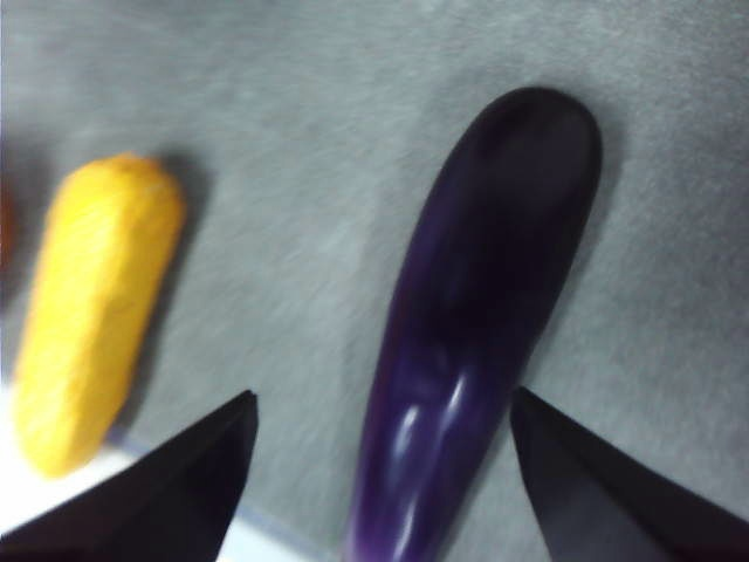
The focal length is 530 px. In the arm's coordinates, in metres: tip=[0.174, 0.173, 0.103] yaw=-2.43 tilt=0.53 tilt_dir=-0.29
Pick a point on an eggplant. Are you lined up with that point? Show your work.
Eggplant: at (506, 211)
Going straight down, the gripper lands at: (424, 386)
Error right in the picture ~ 0.024 m
Error up in the picture ~ 0.054 m
Picture right, in the arm's axes = (cos(yaw), sin(yaw)) = (cos(-2.43), sin(-2.43)) = (-0.757, -0.653)
Picture up, in the arm's axes = (-sin(yaw), cos(yaw)) = (0.653, -0.757)
Move = error right * picture right + error up * picture up = 0.024 * (-0.757, -0.653) + 0.054 * (0.653, -0.757) = (0.017, -0.057) m
New position = tip + move = (0.174, 0.173) + (0.017, -0.057) = (0.191, 0.116) m
Length of the move = sqrt(0.017**2 + (-0.057)**2) = 0.059 m
Lined up (within 0.02 m)? 0.059 >= 0.02, so no
